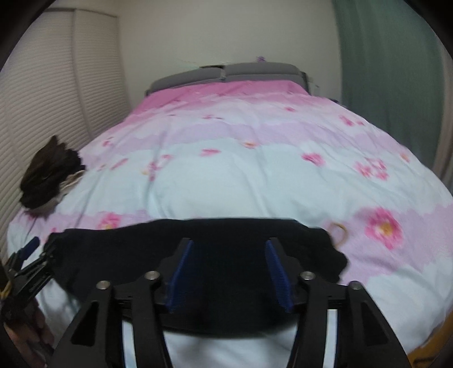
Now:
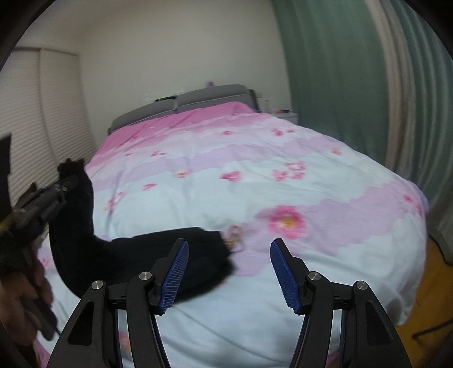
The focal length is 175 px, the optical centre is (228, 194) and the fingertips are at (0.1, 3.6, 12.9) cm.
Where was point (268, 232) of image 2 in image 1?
[367, 237]
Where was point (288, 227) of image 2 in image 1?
[386, 234]
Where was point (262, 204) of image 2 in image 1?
[361, 202]
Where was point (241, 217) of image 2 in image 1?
[339, 214]
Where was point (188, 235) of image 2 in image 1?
[288, 232]
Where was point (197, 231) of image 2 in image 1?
[297, 228]
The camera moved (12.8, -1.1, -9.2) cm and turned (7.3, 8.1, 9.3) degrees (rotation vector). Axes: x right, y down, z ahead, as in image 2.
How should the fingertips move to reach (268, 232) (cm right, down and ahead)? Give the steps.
Match in image 1: (367, 237)
Lens distortion: too large to triangulate
Depth by eye ~ 32.8 cm
Right of the camera ~ 7.7 cm
Down from the camera ~ 7.2 cm
Offset = (right, down, depth) - fingertips = (7.7, 7.2, 32.8) - (0.1, 3.6, 12.9) = (7.6, 3.6, 19.9) cm
Would the fingertips close on that exact spot? no
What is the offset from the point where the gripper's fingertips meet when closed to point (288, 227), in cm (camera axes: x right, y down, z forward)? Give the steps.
Match in image 1: (386, 234)
Lens distortion: too large to triangulate
Depth by eye ~ 31.5 cm
Right of the camera ~ 11.4 cm
Down from the camera ~ 6.1 cm
Offset = (right, down, depth) - fingertips = (11.4, 6.1, 31.5) - (0.1, 3.6, 12.9) = (11.3, 2.5, 18.6) cm
Would the fingertips close on that exact spot? no
